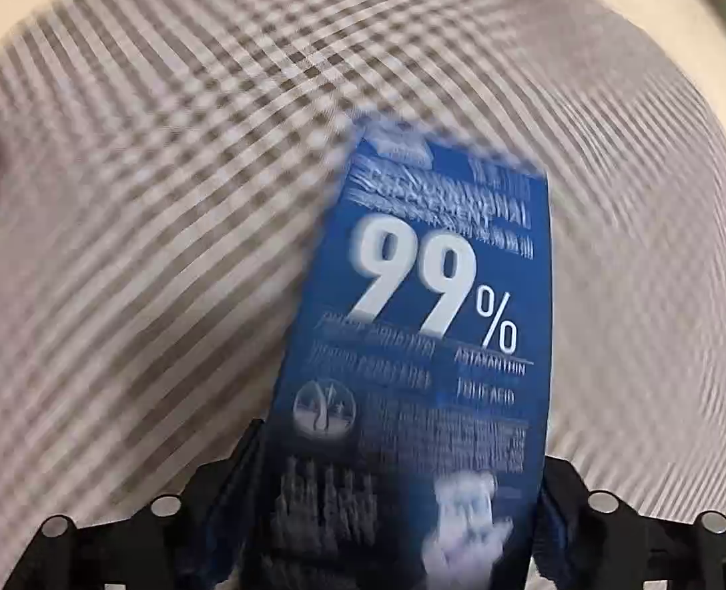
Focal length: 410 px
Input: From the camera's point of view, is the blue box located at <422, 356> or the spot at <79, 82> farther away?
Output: The spot at <79, 82>
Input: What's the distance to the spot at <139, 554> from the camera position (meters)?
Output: 0.060 meters
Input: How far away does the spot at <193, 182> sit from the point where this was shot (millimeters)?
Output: 149 millimeters
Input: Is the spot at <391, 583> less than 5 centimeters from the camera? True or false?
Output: False
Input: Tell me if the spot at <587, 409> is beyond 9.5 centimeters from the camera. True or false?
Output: True
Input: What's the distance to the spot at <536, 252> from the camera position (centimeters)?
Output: 12.4 centimeters
